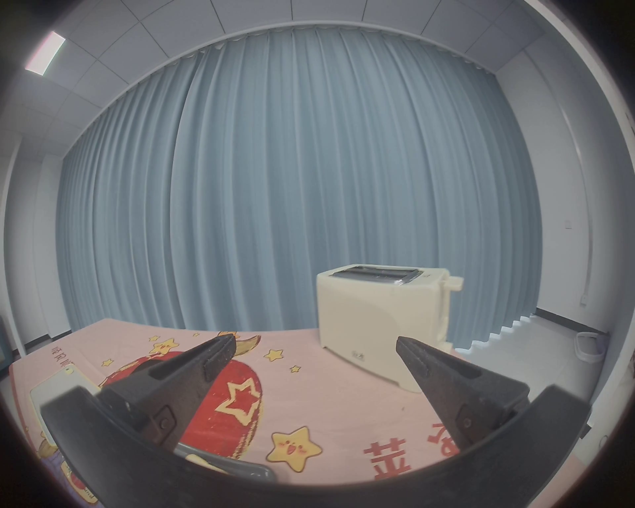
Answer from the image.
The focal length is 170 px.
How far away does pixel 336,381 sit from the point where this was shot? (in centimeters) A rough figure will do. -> 24cm from the camera.
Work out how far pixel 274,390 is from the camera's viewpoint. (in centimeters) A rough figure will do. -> That's 22cm.
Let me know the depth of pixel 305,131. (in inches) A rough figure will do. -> About 33in from the camera.
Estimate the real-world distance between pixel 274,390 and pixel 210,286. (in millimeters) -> Looks like 862mm.
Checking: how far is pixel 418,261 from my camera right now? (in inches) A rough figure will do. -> Around 36in.
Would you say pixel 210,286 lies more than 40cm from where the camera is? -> Yes
